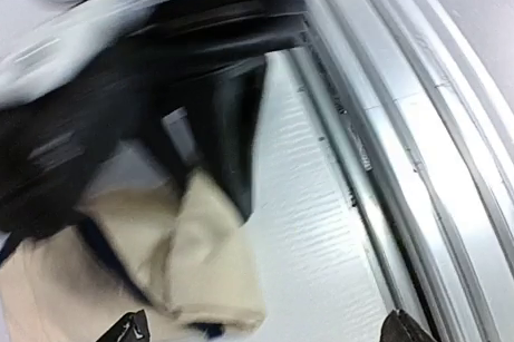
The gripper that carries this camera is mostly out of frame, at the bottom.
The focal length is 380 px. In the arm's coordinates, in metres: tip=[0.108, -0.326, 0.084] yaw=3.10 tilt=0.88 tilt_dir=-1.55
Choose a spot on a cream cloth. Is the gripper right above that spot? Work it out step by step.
Cream cloth: at (185, 252)
Going straight down, the gripper lands at: (279, 322)
Offset right in the image: about -0.036 m
Offset up in the image: about 0.030 m
Image right, in the arm's axes = (cos(yaw), sin(yaw)) = (cos(3.10), sin(3.10)) = (-0.999, 0.042)
Image up, in the arm's axes = (-sin(yaw), cos(yaw)) = (-0.042, -0.999)
Move = offset right * image right + offset up * image up = -0.036 * (-0.999, 0.042) + 0.030 * (-0.042, -0.999) = (0.035, -0.031) m
Target = tip + move = (0.108, -0.326) + (0.035, -0.031) = (0.143, -0.357) m
Distance to move = sqrt(0.035^2 + (-0.031)^2) = 0.047 m
Lined up (within 0.02 m)? 0.047 >= 0.02, so no
